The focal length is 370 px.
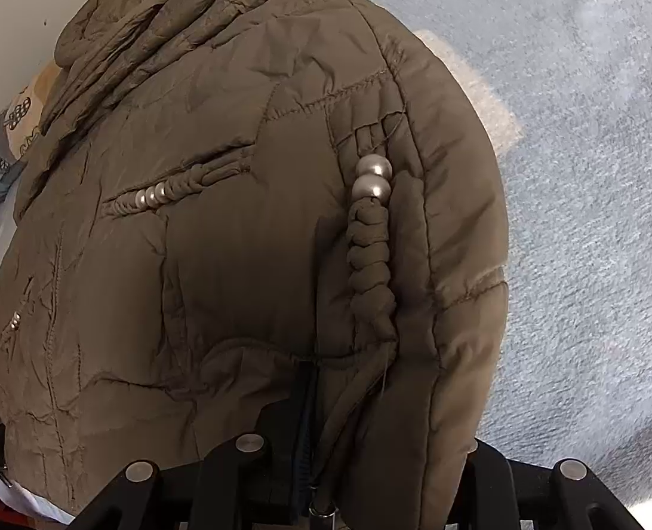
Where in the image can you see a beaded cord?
[371,247]

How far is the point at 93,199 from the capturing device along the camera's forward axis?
0.221 m

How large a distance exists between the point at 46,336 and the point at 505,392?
27.4 cm

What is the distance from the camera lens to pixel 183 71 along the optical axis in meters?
0.227

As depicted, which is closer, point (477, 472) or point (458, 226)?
point (477, 472)

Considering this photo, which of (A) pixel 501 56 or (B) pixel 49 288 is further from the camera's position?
(B) pixel 49 288

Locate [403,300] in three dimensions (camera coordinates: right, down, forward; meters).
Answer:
(0.020, 0.009, 0.092)

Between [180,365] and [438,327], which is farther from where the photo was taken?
[180,365]

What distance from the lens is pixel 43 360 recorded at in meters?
0.195

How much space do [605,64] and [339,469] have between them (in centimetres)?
19.8

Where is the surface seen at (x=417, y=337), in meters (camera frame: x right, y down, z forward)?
(0.022, 0.018, 0.085)

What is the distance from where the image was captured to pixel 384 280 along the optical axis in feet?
0.316

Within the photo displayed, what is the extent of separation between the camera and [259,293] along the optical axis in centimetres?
12.2

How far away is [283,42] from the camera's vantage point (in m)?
0.163

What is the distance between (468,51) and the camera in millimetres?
152

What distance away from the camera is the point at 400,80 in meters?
0.121

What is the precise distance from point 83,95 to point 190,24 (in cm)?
13.8
